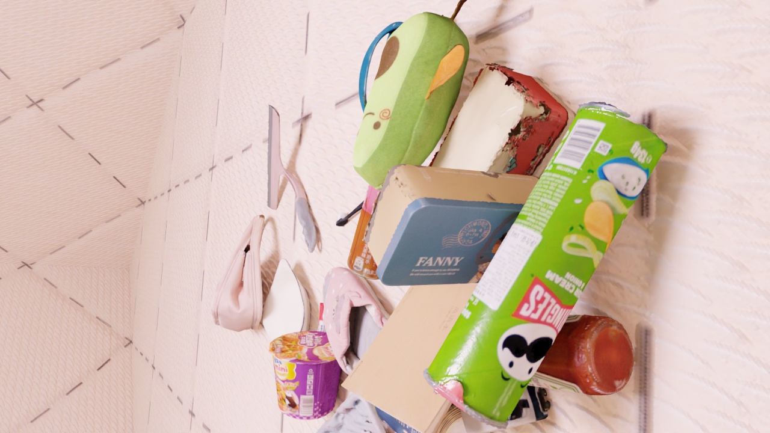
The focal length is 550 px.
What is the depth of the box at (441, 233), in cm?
46.4
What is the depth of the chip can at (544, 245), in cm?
40.7
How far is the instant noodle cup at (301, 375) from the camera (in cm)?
80.7
